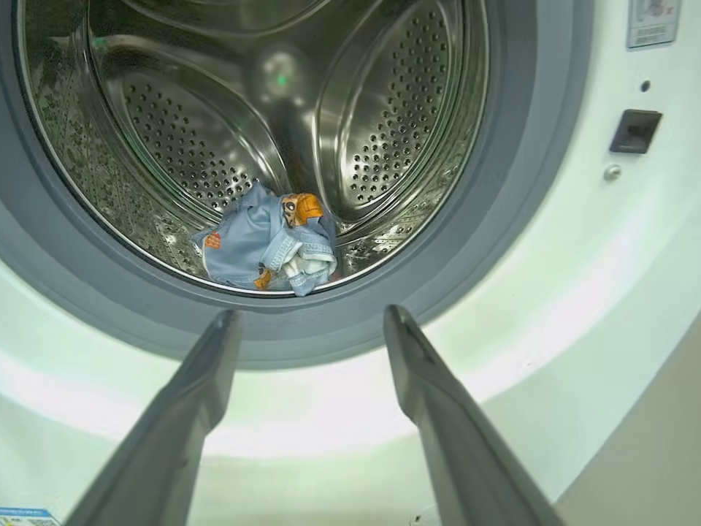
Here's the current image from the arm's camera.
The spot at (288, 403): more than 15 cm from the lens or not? yes
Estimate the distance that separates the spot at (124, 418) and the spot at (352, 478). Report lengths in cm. 19.0 cm
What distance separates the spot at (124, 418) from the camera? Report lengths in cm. 24.6 cm
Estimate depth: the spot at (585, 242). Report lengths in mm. 214 mm
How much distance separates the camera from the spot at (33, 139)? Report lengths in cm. 18.3 cm
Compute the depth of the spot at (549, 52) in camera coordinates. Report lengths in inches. 6.1 in
